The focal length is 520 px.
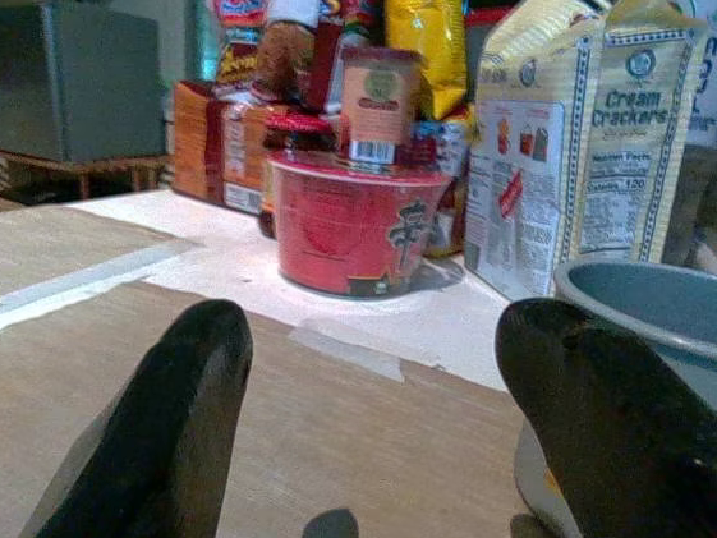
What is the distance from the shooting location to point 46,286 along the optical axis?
305mm

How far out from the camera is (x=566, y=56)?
0.293 metres

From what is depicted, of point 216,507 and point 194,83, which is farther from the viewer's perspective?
point 194,83

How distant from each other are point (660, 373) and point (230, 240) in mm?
413

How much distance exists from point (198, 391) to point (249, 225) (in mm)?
451

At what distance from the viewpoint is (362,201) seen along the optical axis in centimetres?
32.2

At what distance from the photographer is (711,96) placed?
0.352 metres

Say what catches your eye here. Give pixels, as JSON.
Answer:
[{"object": "mug", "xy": [653, 315]}]

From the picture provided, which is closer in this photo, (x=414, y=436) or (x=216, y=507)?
(x=216, y=507)

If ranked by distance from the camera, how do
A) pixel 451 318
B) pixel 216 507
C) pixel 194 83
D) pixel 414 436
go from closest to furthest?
pixel 216 507 < pixel 414 436 < pixel 451 318 < pixel 194 83

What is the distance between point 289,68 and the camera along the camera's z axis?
490mm

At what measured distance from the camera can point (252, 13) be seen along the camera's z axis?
0.497m

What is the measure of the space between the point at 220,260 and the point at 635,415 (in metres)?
0.362

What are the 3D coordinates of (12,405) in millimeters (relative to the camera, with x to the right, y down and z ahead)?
(-136, 54, 195)

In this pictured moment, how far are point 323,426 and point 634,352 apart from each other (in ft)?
0.500

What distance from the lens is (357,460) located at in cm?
19.0

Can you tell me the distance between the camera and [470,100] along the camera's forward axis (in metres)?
0.454

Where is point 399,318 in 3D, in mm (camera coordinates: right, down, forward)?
(26, 31, 326)
